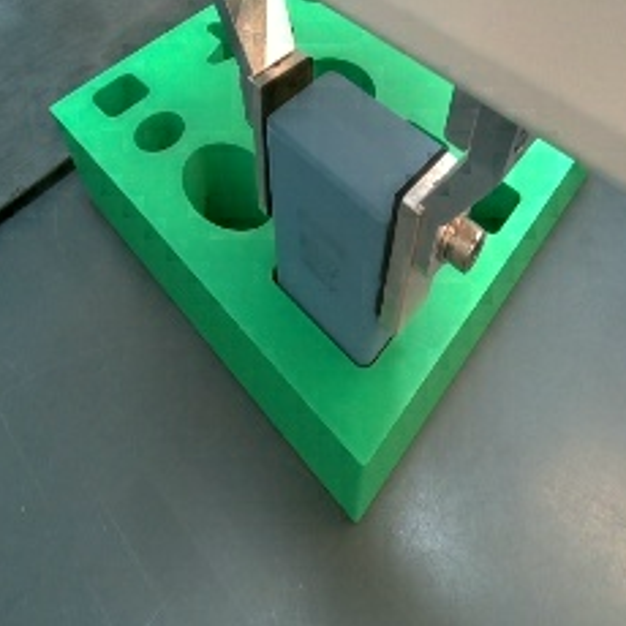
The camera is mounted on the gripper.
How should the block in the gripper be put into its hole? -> Line it up, then lower it straight down gently
Is the camera more than 3.7 inches away from the green board near (270, 387)? Answer yes or no. -> yes
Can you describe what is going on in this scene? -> A metal gripper is holding a blue-grey rectangular block at a matching slot in a green board. The board has several other holes, including round ones and a star-shaped one. It rests on a smooth grey surface.
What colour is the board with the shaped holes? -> Bright green
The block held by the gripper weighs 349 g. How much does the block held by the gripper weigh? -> The block held by the gripper weighs 349 g.
